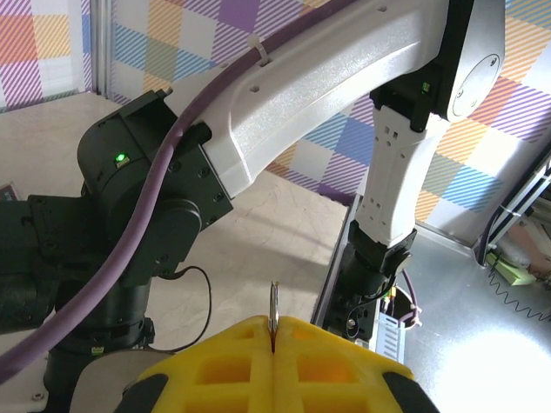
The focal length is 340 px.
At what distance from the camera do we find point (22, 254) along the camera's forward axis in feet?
0.534

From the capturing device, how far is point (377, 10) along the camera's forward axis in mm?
210

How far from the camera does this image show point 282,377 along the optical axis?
0.062m

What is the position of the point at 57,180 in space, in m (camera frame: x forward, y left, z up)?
(0.561, 0.366, 0.044)

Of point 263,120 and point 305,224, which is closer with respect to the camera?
point 263,120

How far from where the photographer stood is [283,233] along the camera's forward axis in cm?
62.7

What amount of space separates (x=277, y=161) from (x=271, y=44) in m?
0.664

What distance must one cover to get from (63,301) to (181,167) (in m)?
0.106

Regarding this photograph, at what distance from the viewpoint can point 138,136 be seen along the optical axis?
0.607 ft

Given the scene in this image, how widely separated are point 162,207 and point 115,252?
31 millimetres

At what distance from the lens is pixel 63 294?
0.189m

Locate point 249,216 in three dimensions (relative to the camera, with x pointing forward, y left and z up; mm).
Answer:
(640, 49, -18)

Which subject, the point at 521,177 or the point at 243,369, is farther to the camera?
the point at 521,177

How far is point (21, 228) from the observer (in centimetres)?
17.0

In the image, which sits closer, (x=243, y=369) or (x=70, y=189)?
(x=243, y=369)

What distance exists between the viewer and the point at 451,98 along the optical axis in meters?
0.257

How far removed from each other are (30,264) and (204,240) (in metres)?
0.386

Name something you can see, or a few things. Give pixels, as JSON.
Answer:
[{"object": "keyring", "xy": [275, 306]}]
